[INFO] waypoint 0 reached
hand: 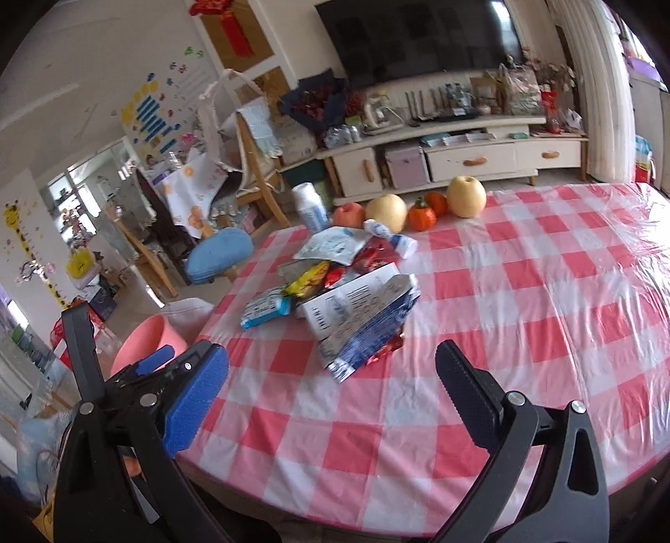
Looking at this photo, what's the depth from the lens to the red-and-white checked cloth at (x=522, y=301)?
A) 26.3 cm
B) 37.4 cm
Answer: A) 26.3 cm
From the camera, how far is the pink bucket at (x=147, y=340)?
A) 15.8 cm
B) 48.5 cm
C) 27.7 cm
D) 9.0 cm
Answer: B) 48.5 cm
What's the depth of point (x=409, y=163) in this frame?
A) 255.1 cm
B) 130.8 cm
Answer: B) 130.8 cm
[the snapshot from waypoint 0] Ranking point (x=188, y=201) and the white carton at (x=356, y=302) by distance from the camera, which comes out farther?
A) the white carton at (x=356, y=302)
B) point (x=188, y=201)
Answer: B) point (x=188, y=201)
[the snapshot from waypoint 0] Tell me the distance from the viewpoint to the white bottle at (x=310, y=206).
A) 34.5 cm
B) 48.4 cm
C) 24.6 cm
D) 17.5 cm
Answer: B) 48.4 cm
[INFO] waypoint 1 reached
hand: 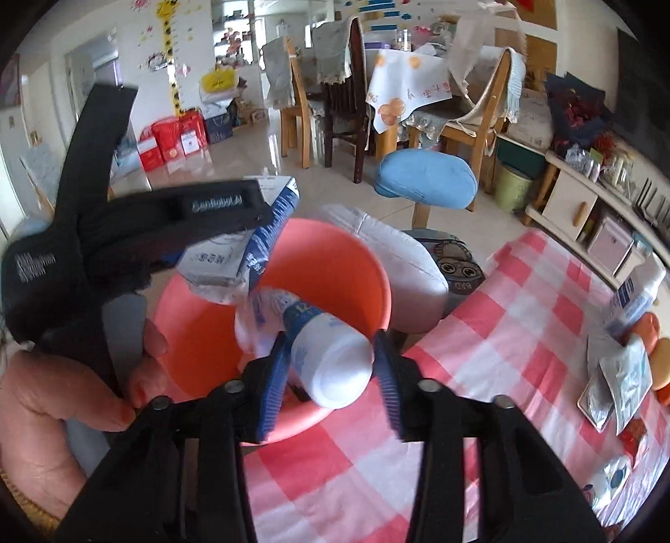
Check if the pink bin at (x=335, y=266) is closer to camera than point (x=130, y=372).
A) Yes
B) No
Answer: B) No
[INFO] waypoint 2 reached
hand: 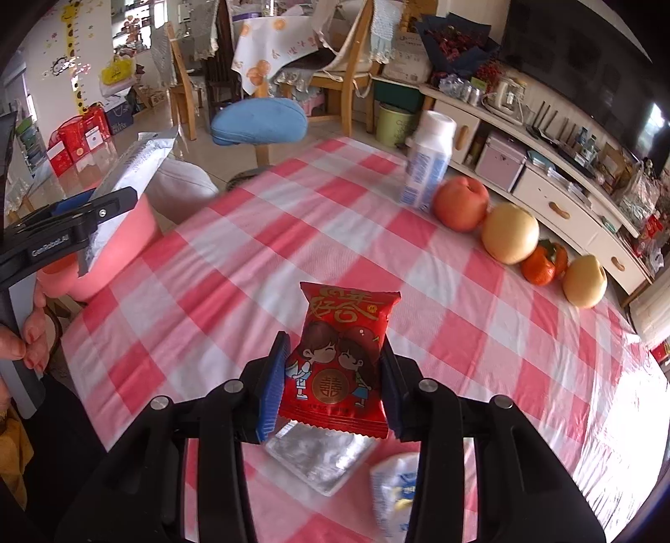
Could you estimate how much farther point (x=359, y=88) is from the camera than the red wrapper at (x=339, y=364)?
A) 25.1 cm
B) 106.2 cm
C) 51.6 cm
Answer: B) 106.2 cm
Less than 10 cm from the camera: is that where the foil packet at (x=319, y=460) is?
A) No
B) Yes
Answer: A) No
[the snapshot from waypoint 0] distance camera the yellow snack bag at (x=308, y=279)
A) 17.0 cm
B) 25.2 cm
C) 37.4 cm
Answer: C) 37.4 cm
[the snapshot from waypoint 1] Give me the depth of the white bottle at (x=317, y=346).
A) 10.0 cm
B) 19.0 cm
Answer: A) 10.0 cm
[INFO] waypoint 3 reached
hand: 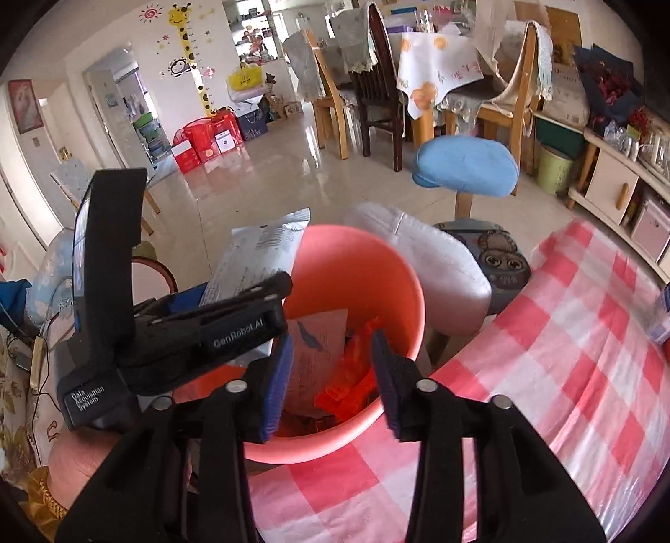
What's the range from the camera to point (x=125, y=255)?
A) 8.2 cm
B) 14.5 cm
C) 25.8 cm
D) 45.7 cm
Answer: A) 8.2 cm
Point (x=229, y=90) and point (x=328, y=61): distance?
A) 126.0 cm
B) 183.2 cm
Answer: B) 183.2 cm
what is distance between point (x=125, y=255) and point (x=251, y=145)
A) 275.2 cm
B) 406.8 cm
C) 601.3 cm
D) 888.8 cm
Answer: A) 275.2 cm
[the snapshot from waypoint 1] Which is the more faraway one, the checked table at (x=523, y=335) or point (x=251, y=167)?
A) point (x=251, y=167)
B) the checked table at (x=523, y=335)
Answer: A) point (x=251, y=167)
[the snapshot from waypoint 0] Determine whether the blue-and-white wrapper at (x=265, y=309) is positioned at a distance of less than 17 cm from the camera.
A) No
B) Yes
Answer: A) No
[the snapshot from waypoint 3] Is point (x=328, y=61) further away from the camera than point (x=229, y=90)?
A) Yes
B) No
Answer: B) No
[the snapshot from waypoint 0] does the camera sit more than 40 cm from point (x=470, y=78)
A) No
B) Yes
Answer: B) Yes
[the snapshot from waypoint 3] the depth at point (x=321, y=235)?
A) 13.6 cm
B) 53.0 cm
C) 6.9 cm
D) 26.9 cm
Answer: D) 26.9 cm
